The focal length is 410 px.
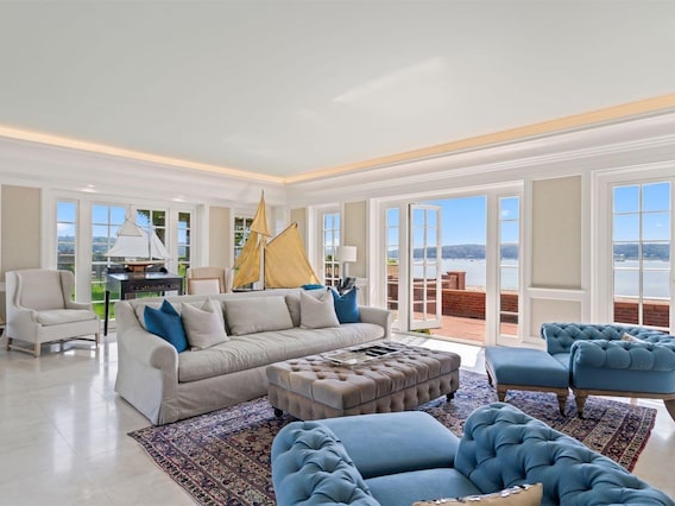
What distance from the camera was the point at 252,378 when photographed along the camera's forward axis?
127 inches

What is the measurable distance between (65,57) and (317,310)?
9.55 ft

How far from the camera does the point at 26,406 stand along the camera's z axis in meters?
3.08

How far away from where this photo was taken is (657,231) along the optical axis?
393 cm

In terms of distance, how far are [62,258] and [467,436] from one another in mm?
5827

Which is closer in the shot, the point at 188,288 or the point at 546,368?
the point at 546,368

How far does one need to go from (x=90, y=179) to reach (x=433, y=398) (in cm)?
495

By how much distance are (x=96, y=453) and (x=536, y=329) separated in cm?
426

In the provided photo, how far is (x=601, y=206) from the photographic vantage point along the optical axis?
13.9ft

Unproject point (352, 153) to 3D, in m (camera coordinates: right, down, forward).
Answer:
(0.20, -1.30, 5.39)

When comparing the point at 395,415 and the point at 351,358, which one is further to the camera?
the point at 351,358

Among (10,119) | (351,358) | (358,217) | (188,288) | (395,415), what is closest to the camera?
(395,415)

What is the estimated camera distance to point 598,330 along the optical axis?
11.0 ft

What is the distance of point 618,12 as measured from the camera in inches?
87.1

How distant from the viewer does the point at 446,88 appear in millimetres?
3220

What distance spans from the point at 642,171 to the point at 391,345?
3018mm

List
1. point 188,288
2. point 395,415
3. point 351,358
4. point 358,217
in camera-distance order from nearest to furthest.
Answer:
1. point 395,415
2. point 351,358
3. point 188,288
4. point 358,217

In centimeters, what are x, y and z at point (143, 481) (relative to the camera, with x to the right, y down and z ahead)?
(-98, 116, 209)

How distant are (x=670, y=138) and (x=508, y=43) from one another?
7.58ft

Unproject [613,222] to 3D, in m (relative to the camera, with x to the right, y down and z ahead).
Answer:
(2.84, -0.31, 4.18)

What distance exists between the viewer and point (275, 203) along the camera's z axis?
7.36 meters

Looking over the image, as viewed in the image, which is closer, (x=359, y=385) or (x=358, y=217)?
(x=359, y=385)

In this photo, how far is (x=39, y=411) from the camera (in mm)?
2991
